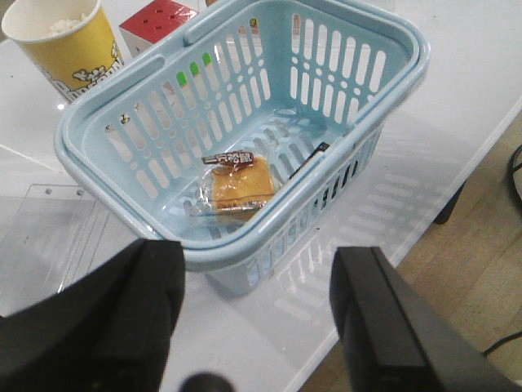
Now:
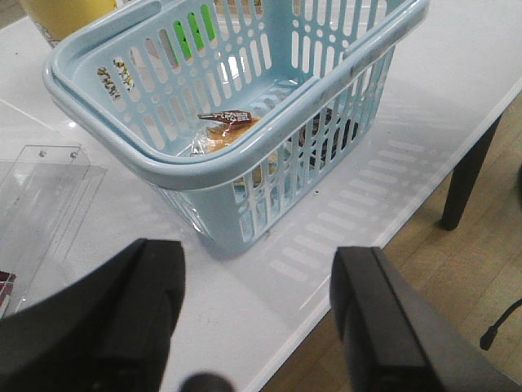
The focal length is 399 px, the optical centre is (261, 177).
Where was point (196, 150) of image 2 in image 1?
[202, 196]
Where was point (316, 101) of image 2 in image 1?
[321, 179]
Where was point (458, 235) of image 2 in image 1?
[449, 228]
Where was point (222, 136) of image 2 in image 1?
[226, 179]
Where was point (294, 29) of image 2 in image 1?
[293, 65]
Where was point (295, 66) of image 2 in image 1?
[294, 97]
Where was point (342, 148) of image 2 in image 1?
[342, 187]
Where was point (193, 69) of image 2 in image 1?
[196, 112]
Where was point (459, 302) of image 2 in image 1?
[449, 294]
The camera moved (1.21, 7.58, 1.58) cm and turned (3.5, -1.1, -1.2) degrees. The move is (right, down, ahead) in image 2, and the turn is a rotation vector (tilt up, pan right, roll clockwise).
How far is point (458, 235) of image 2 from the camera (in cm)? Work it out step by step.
Match in image 1: (449, 228)
Lens distortion: small
With the camera's turn undone = (449, 228) rotated by (-3.5, 1.1, 1.2) degrees = (459, 258)
Parallax in y = 258 − 235 = 23 px
Pixels from centre = 258 − 177 = 81 px
Depth = (focal length × move down − pixels from centre × move ahead) / parallax = (399 × 7.58 − 81 × 1.58) / 23 = (3024.42 − 127.98) / 23 = 2896.44 / 23 = 125.9 cm
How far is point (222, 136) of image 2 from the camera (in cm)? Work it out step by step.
Match in image 1: (226, 179)
Lens distortion: small
With the camera's turn undone = (226, 179) rotated by (-3.5, 1.1, 1.2) degrees = (233, 203)
Parallax in y = 203 − 136 = 67 px
Pixels from centre = 203 − 177 = 26 px
Depth = (focal length × move down − pixels from centre × move ahead) / parallax = (399 × 7.58 − 26 × 1.58) / 67 = (3024.42 − 41.08) / 67 = 2983.34 / 67 = 44.5 cm
